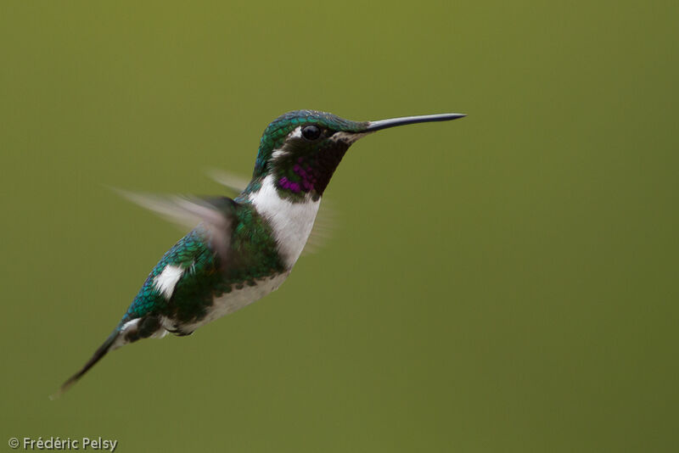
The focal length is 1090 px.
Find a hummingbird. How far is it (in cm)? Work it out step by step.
Location: (244, 229)
Opposite edges: (53, 395), (461, 114)
Size in pixels = √((461 − 53)² + (395 − 114)²) = 495 px
Real size ≈ 7.8 cm
Distance = focal length × real size / size in pixels = 1090 × 7.8 / 495 = 17.2 cm
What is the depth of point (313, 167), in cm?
16.9
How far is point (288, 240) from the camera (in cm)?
17.1
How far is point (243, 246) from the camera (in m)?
0.172
